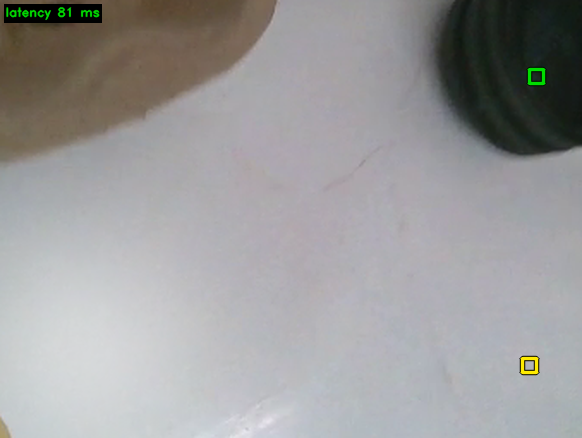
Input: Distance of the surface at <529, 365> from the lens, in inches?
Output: approximately 13.6 in
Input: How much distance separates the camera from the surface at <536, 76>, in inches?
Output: approximately 11.9 in
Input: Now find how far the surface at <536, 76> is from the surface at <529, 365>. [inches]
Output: approximately 5.9 in
